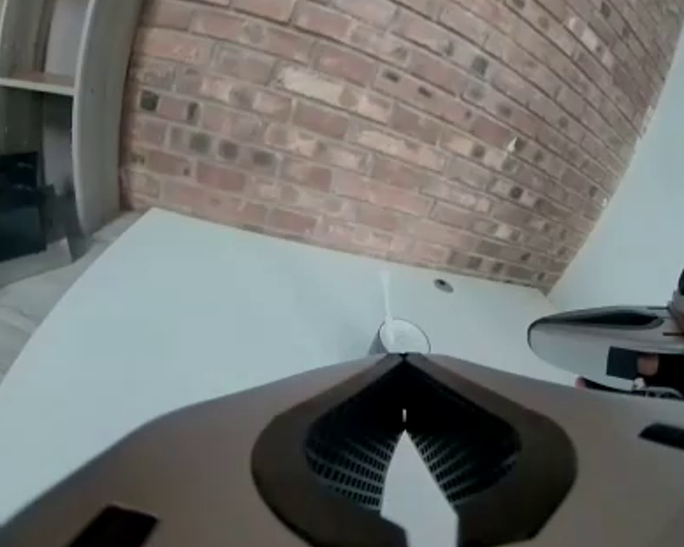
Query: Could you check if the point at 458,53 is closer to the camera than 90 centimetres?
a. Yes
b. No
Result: a. Yes
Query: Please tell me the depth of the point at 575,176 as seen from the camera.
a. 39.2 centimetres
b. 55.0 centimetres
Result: b. 55.0 centimetres
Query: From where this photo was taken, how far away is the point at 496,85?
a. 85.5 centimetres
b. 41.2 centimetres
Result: b. 41.2 centimetres
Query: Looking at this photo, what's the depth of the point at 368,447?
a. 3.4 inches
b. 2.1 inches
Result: a. 3.4 inches
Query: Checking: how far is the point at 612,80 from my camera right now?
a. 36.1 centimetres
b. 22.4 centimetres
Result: a. 36.1 centimetres
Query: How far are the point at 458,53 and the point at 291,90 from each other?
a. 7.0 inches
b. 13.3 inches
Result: b. 13.3 inches
